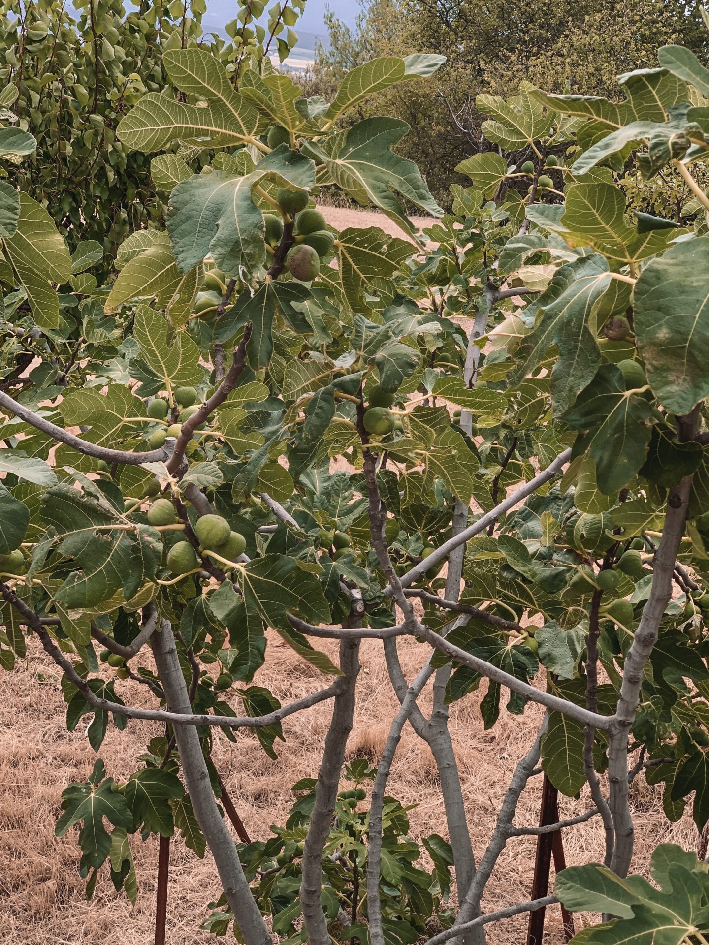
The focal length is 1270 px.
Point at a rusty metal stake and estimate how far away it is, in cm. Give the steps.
Pixel: (233, 813)
Endpoints: (216, 775), (246, 842)
Apparent span = sqrt((246 - 216)^2 + (842 - 775)^2) = 73 px
Physical span ≈ 24.0 cm
Depth = focal length * physical span / apparent span = 1270 * 24.0 / 73 = 417.5 cm
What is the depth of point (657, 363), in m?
2.282
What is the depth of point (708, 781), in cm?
345.3
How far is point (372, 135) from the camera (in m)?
2.426
